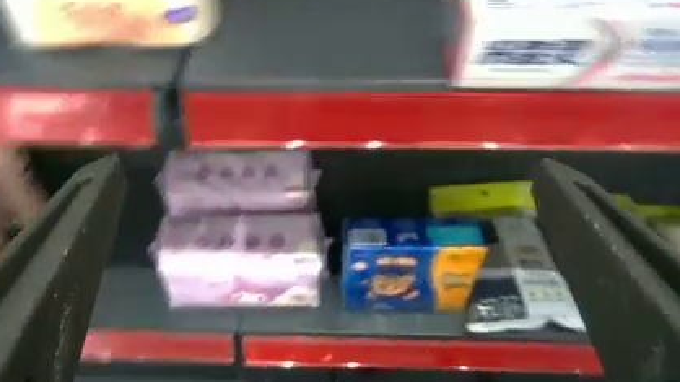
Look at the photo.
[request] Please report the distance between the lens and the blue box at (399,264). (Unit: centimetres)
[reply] about 62.3 centimetres
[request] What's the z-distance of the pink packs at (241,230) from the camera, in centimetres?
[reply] about 65.3 centimetres
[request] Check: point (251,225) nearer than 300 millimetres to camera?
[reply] no
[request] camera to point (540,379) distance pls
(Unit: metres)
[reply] about 1.049 metres
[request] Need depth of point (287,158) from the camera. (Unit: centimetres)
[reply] about 71.9 centimetres
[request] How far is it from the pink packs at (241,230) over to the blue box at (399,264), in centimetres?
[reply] about 19.6 centimetres
